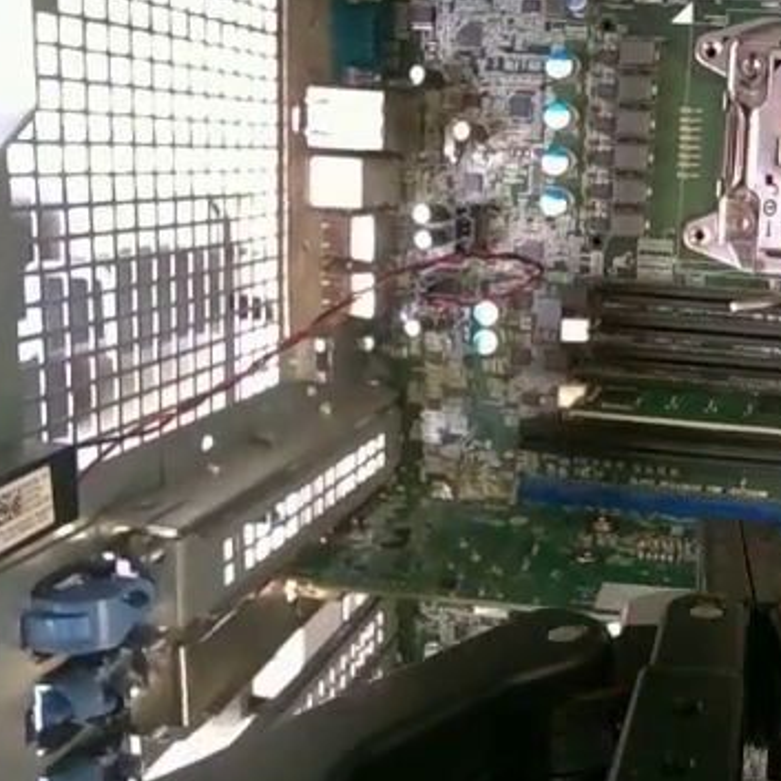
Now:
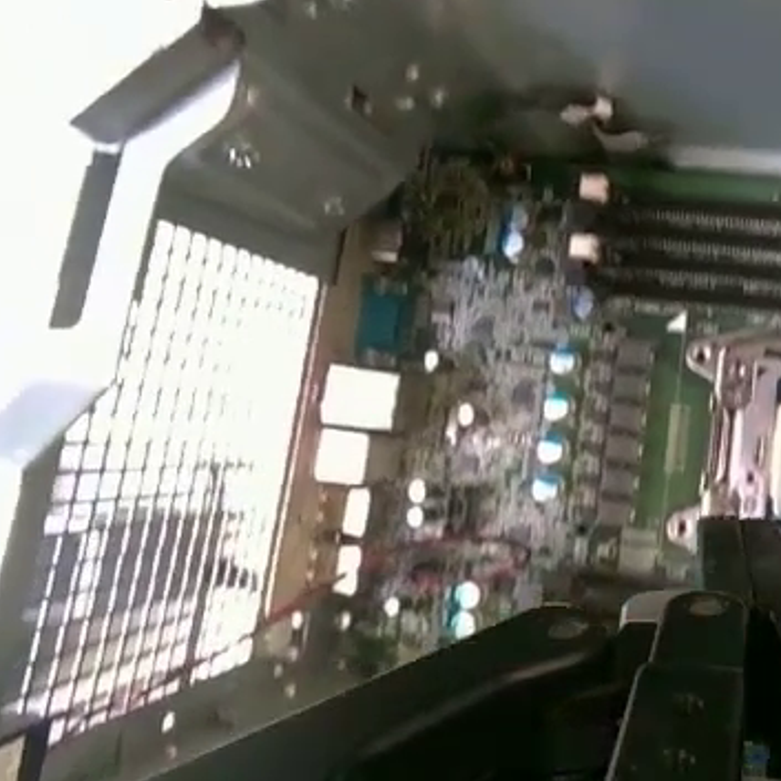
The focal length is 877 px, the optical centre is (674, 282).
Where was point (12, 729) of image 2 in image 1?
[36, 457]
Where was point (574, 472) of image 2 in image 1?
[582, 185]
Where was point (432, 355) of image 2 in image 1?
[418, 68]
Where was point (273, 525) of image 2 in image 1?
[276, 254]
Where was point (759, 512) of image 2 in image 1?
[780, 214]
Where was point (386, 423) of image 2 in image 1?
[377, 144]
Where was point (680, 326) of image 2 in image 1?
[686, 18]
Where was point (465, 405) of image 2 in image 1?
[461, 123]
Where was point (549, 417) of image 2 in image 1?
[551, 127]
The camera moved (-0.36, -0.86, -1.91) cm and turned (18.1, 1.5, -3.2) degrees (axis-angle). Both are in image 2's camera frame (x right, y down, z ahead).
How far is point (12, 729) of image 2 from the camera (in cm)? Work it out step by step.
In image 1: (36, 457)
Lens distortion: too large to triangulate
Depth by eye ≈ 15.4 cm
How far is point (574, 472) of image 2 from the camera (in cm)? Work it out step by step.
In image 1: (582, 185)
Lens distortion: small
With the camera's turn undone = (582, 185) rotated by (-18.1, -1.5, 3.2) degrees = (555, 459)
Disparity in x = 555 − 574 = -19 px
Pixels from centre = 555 − 674 = -119 px
Depth = (focal length × move right − pixels from centre × move ahead) / disparity = (877 × (-0.36) − (-119) × (-1.91)) / (-19) = (-315.72 − 227.29) / (-19) = -543.01 / (-19) = 28.6 cm
